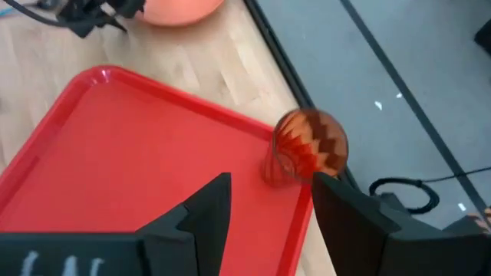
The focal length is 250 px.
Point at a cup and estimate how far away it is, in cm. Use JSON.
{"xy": [307, 149], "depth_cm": 36.6}
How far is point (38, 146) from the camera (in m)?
0.383
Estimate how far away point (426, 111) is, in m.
1.562
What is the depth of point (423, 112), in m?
1.557
